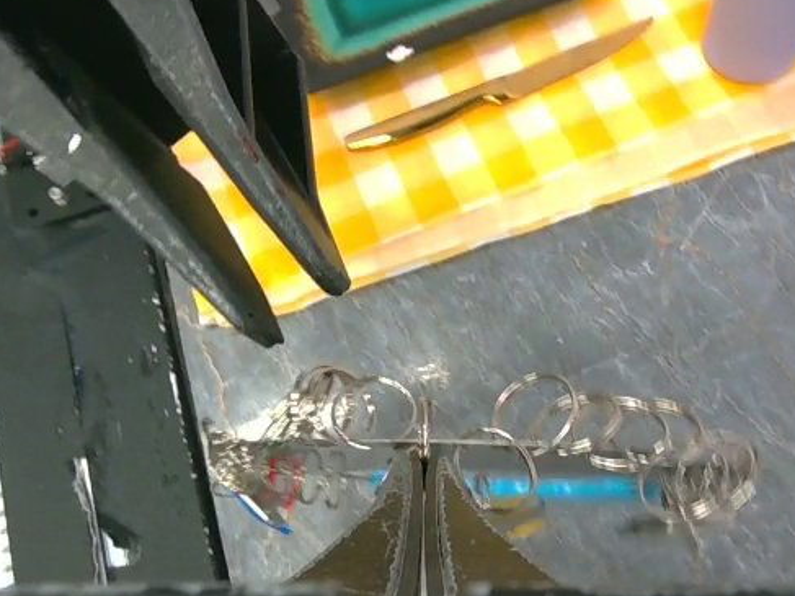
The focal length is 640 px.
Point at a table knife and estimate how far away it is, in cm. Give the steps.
Pixel: (500, 90)
Edge pixels: (349, 149), (635, 38)
Span in pixels = √((635 − 349)² + (149 − 38)²) = 307 px
Actual span ≈ 19.9 cm
Distance = focal length × actual span ÷ span in pixels = 640 × 19.9 ÷ 307 = 41.5 cm
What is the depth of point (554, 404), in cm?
35.9
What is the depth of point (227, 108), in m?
0.125
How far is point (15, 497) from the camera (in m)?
0.370
